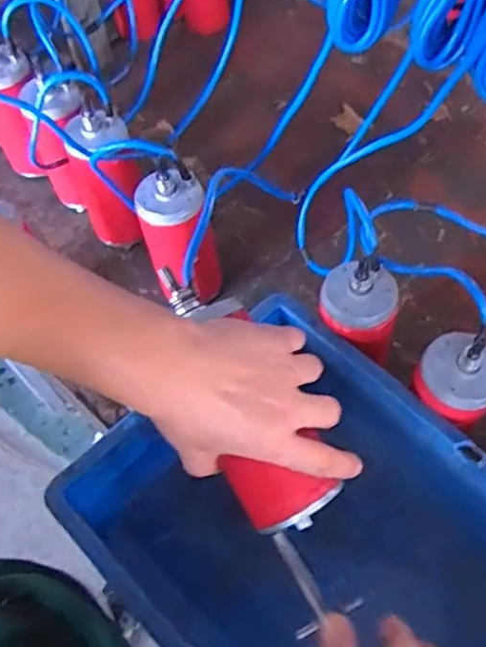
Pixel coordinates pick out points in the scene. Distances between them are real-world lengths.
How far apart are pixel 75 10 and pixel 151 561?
802 mm

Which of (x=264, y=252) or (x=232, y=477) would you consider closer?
(x=232, y=477)

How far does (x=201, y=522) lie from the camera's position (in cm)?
57.6

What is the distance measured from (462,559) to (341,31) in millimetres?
500

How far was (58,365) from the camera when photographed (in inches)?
14.21

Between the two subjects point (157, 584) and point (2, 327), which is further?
point (157, 584)

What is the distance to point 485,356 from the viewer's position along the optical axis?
537 millimetres

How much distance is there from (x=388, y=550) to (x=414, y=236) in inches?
17.02

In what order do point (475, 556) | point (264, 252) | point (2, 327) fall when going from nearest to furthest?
point (2, 327) < point (475, 556) < point (264, 252)

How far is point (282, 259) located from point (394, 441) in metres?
0.333

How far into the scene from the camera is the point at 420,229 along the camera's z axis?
0.835m

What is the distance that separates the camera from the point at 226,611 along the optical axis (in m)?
0.577

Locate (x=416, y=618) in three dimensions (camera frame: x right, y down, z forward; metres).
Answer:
(0.161, 0.272, 0.555)

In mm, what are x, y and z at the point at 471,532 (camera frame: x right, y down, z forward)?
(213, 194, 558)

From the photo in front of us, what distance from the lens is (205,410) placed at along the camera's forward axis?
1.275 ft

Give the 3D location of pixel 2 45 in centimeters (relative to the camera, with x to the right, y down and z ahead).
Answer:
(-29.4, -34.4, 81.0)

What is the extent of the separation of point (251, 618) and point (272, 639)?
0.086ft

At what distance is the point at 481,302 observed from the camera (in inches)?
21.40

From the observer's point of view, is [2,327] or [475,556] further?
[475,556]

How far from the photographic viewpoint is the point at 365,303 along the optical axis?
1.933 ft

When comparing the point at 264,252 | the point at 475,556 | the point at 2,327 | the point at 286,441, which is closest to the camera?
the point at 2,327

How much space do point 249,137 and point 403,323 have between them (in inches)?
14.96

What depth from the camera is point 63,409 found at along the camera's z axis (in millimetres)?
1606
